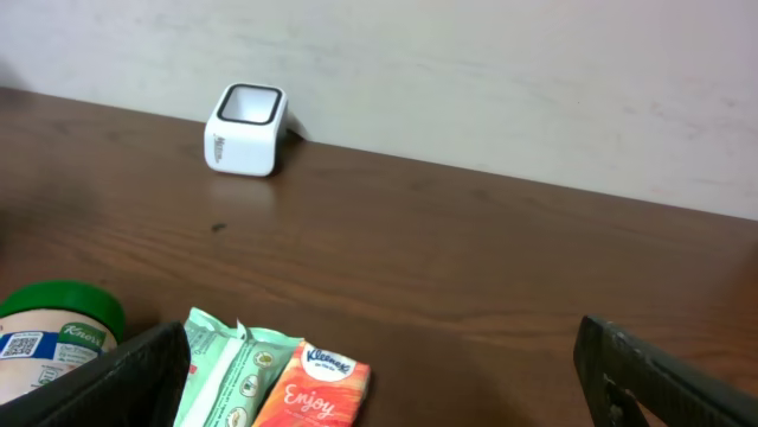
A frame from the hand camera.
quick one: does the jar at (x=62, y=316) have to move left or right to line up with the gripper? Right
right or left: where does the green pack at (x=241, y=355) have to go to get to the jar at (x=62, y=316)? Left
